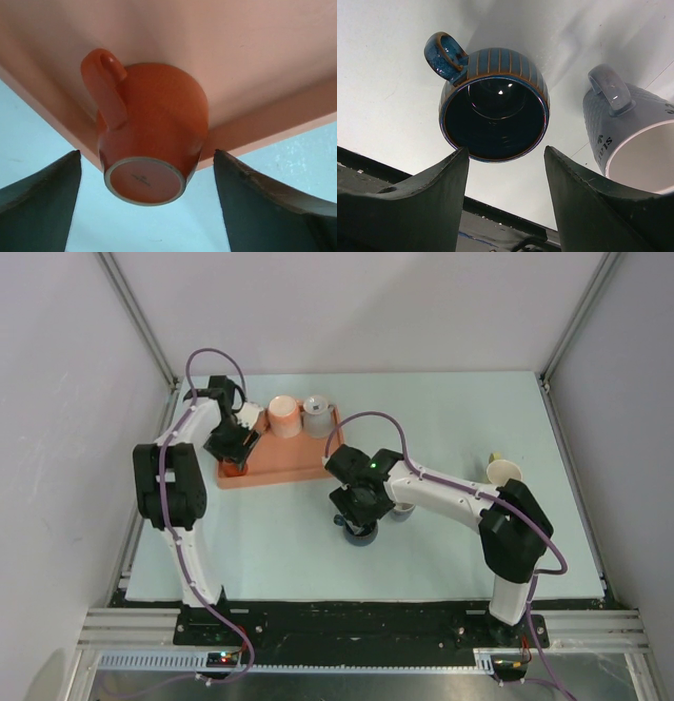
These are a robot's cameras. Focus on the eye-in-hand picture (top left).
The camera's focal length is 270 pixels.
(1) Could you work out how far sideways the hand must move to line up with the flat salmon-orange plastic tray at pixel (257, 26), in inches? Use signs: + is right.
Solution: 2.2
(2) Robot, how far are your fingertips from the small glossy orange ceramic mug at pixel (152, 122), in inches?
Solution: 1.3
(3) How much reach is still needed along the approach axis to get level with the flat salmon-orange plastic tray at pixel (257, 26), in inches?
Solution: 1.4
